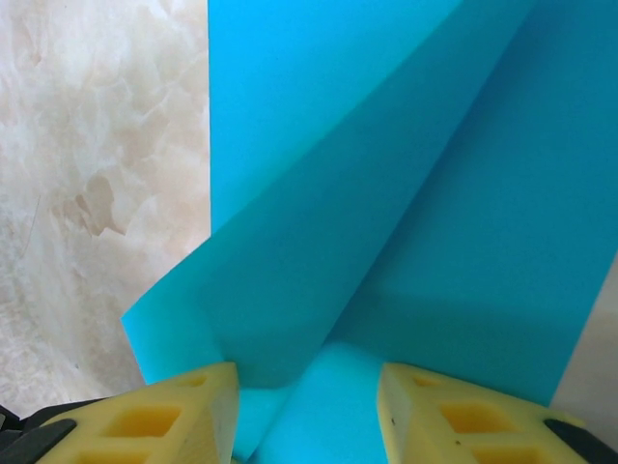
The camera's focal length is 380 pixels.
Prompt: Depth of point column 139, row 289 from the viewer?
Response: Point column 139, row 289 sits about 16.3 cm away.

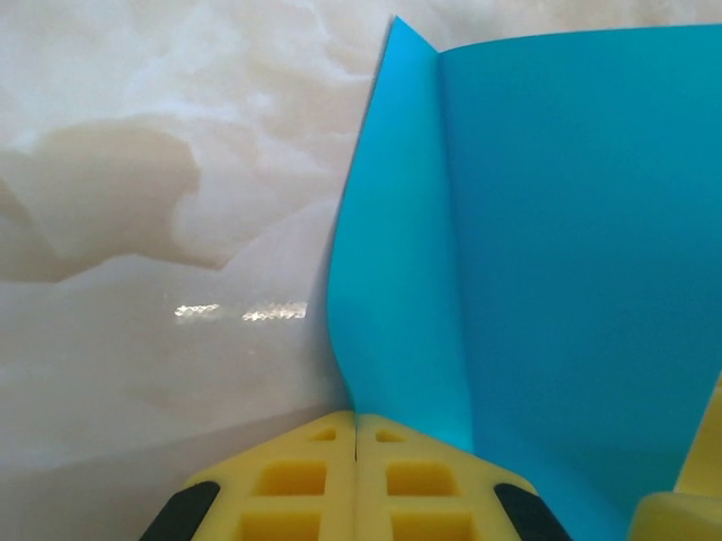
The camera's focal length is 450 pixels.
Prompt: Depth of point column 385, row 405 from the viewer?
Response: Point column 385, row 405 sits about 9.9 cm away.

